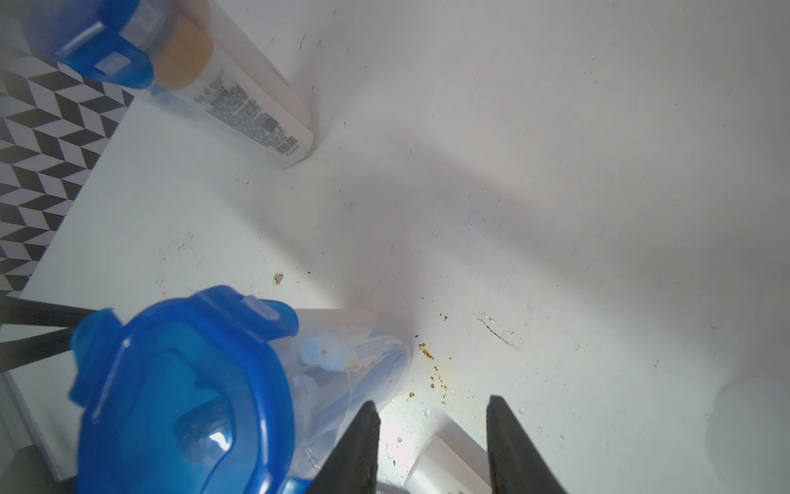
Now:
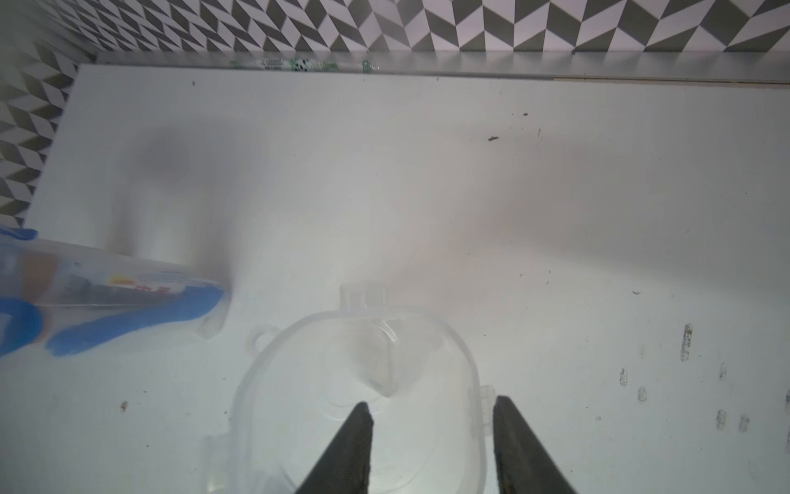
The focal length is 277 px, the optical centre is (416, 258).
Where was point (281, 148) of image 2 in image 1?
[574, 48]
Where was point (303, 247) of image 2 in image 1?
[583, 189]
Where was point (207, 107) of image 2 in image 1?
out of view
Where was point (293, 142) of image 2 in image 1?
[595, 45]
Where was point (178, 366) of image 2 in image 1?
[364, 267]
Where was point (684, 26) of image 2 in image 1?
out of view
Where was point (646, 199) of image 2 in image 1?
out of view
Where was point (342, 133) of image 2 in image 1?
[683, 59]
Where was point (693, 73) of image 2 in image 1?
out of view
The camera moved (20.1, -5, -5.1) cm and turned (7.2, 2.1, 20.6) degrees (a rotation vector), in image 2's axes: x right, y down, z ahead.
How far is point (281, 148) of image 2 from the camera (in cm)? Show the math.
Same point in image 1: (574, 48)
Lens distortion: small, but non-square pixels can throw off triangulation
Depth ≈ 29.2 cm
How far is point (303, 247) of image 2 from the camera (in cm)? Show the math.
Same point in image 1: (583, 189)
Lens distortion: small
With the camera's turn undone = (583, 189) rotated by (-7.2, -2.1, -20.6) degrees = (537, 176)
Parallax in x = 537 − 303 = 234 px
Pixels from centre = 537 − 416 = 121 px
Depth = (focal length × move right − pixels from centre × move ahead) ÷ parallax = (277 × 20.1 − 121 × (-5.1)) ÷ 234 = (5567.7 − (-617.1)) ÷ 234 = 6184.8 ÷ 234 = 26.4 cm
